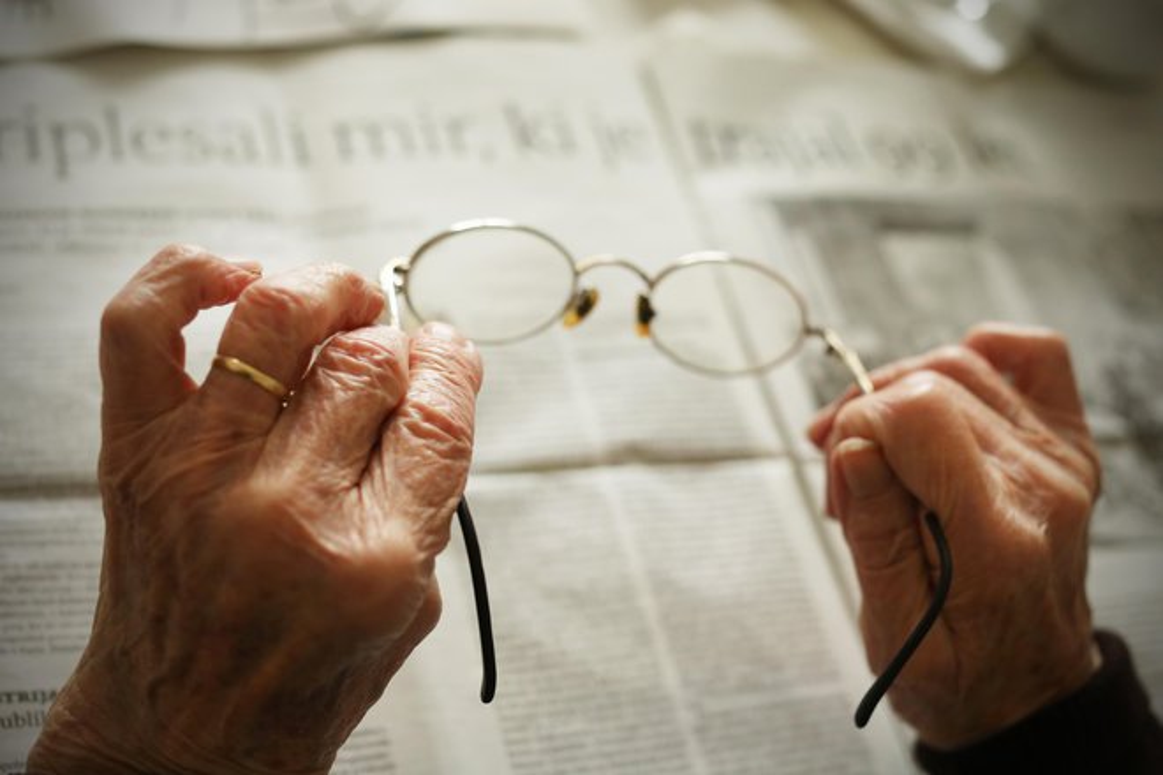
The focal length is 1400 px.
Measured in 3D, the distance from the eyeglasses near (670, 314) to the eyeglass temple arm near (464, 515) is 0.142 m.
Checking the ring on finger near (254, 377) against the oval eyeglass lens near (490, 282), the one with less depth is the ring on finger.
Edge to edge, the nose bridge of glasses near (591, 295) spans 0.020 m.
